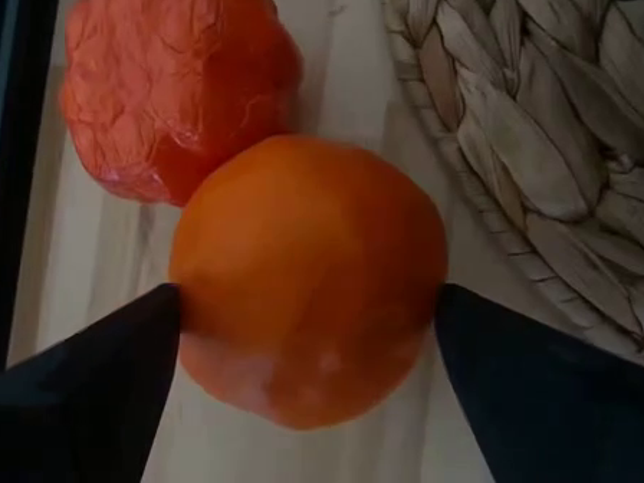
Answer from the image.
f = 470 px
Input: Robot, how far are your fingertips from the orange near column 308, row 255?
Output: Estimated at 2.2 cm.
